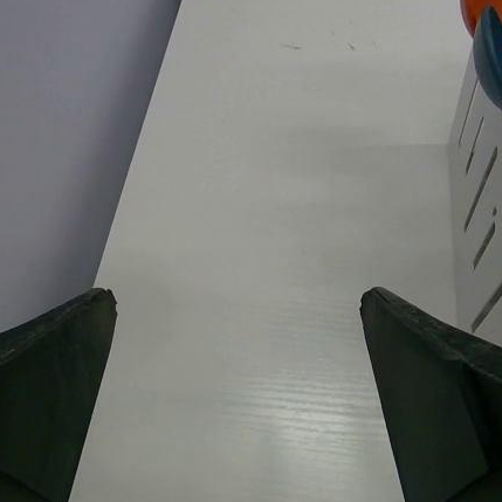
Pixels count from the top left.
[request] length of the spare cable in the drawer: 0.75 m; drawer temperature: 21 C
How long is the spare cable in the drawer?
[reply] 0.75 m
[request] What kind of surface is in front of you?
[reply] It is a plain, smooth, whitish surface with a slight sheen.
[request] remaining TCP advance to the spot near <496, 227>? Roughly is fine.
[reply] Approximately 0.05m.
[request] Where does the spot near <496, 227> sit, left or right, with respect to the gripper?
[reply] Right.
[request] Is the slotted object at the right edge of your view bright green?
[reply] No, the slotted object at the right edge is white or light grey.
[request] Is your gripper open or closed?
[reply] It is open.
